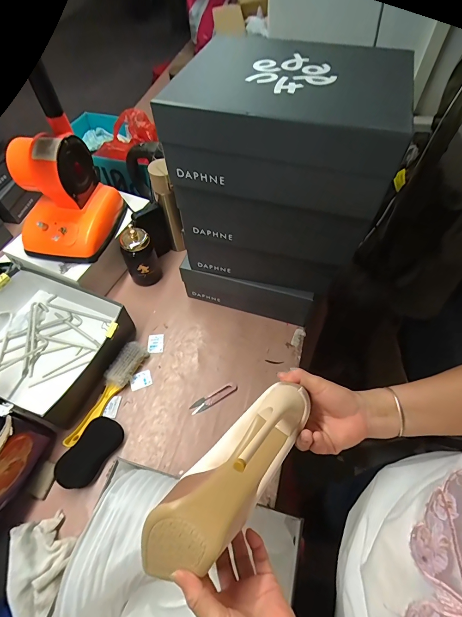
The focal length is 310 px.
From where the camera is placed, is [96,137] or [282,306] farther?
[96,137]

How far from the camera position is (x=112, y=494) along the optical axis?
1.475ft

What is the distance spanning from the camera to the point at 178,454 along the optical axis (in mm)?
599

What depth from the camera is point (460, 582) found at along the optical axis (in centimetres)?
21.7

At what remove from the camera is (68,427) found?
2.081ft

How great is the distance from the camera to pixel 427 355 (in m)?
0.994

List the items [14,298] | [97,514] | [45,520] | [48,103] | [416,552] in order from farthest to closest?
[14,298] → [48,103] → [45,520] → [97,514] → [416,552]

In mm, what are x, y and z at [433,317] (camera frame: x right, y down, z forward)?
(577, 24, 895)

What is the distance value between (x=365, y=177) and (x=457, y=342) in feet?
2.616

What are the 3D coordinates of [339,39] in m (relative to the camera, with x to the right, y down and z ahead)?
(0.196, -0.484, 0.565)

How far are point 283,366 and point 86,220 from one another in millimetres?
541

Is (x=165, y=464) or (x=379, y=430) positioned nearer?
(x=379, y=430)

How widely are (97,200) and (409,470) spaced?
2.508ft

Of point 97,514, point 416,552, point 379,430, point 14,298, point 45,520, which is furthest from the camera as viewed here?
point 14,298

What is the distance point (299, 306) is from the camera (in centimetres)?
67.9

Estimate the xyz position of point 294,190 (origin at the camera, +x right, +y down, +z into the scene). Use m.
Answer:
(0.084, -0.155, 0.415)

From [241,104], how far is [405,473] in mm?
509

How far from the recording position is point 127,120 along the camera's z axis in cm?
88.0

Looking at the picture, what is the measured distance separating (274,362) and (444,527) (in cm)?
45.9

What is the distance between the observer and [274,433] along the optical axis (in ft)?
1.219

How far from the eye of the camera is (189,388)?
666mm

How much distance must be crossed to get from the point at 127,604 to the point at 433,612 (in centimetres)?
41.3

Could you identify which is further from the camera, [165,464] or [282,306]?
[282,306]
